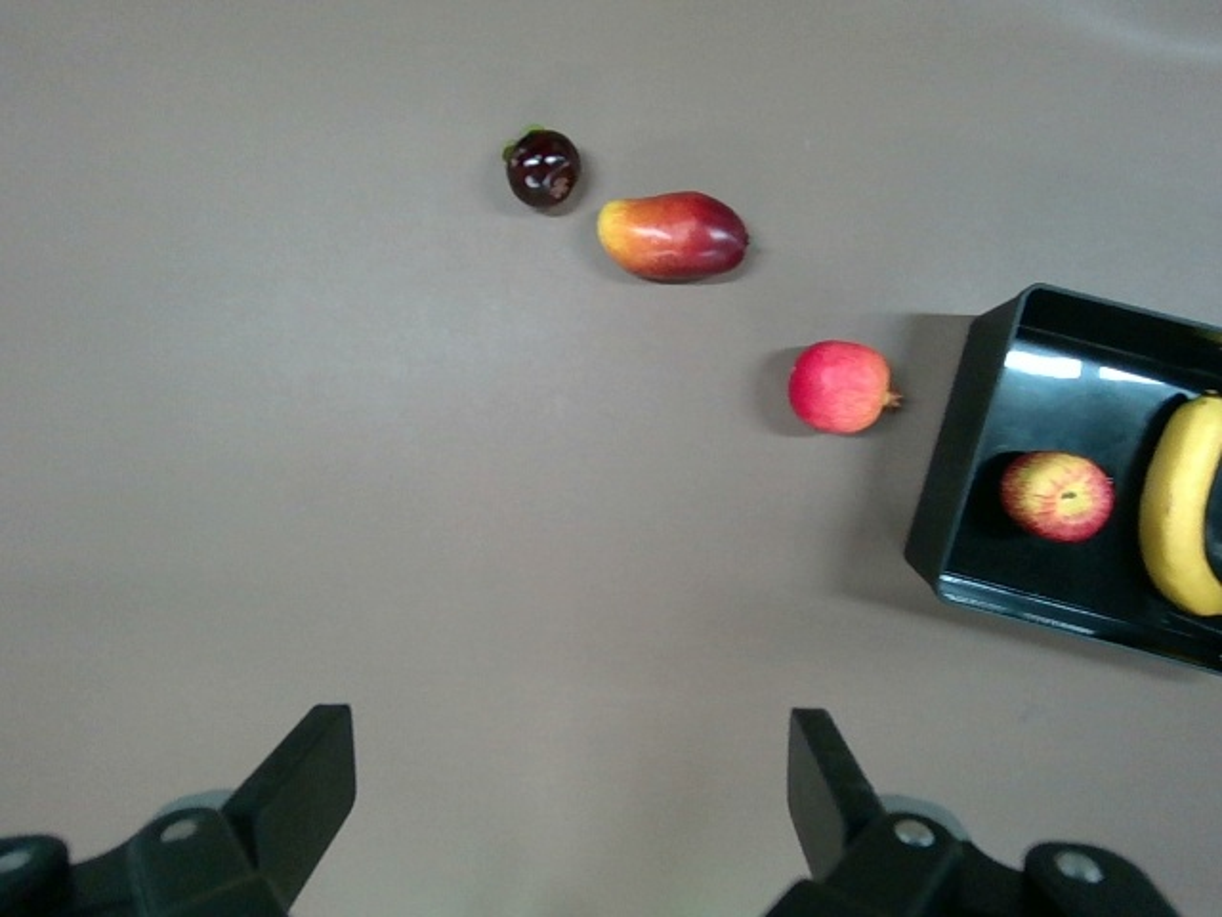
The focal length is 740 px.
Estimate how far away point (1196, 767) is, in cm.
65.0
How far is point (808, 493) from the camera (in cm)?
64.7
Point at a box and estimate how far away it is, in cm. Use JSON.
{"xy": [963, 459], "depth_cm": 56.0}
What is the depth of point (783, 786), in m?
0.671
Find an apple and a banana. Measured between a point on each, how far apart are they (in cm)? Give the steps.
Apple: at (1054, 493), depth ≈ 56.9 cm
Banana: at (1184, 507), depth ≈ 58.8 cm
Offset in the image plane ≈ 11.7 cm
Depth offset = 58.8 − 56.9 = 1.9 cm
Distance = √(offset in the image plane² + depth offset²) = √(11.7² + 1.9²) = 11.9 cm
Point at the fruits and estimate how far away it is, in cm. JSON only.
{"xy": [837, 388], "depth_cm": 57.0}
